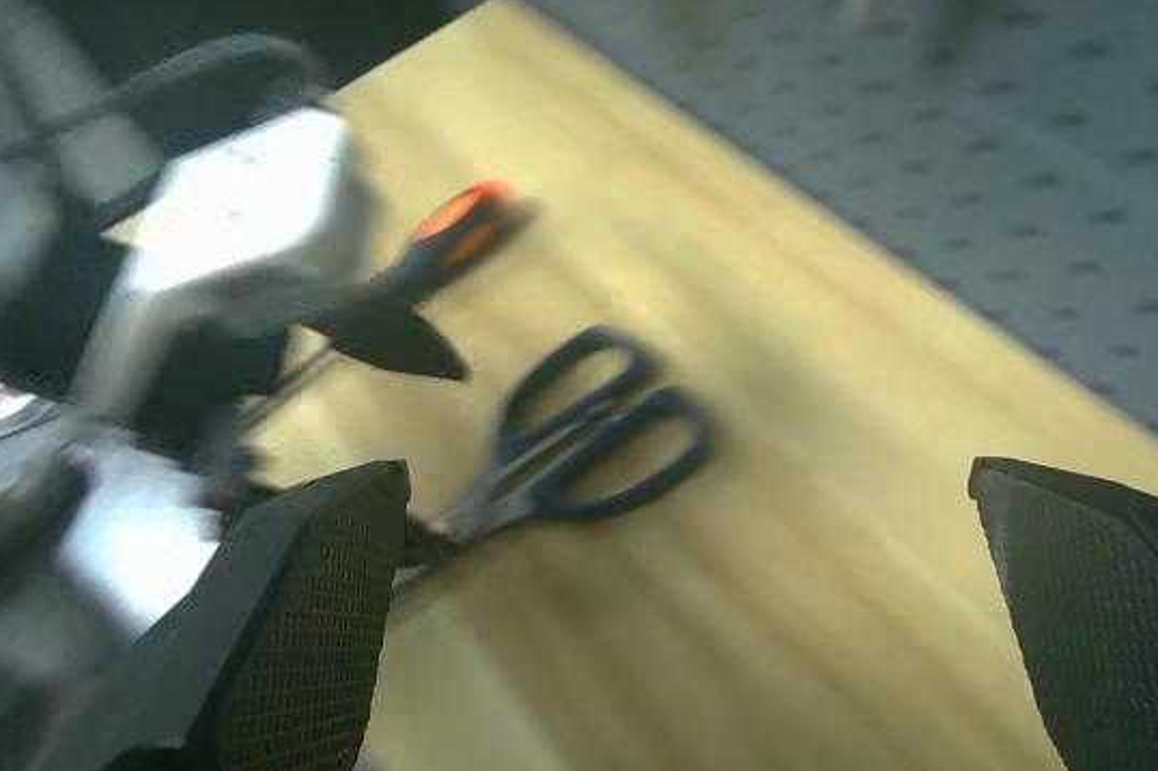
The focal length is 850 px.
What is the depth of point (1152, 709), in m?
0.071
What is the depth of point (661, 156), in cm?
43.2
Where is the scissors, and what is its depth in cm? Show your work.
Pixel: (537, 464)
Endpoints: (407, 585), (651, 390)
Span in the image = √((651 − 407)² + (585 − 390)²) = 312 px
Actual span ≈ 12.6 cm
Depth = focal length × actual span / span in the image = 850 × 12.6 / 312 = 34.3 cm
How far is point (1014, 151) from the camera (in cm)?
27.6
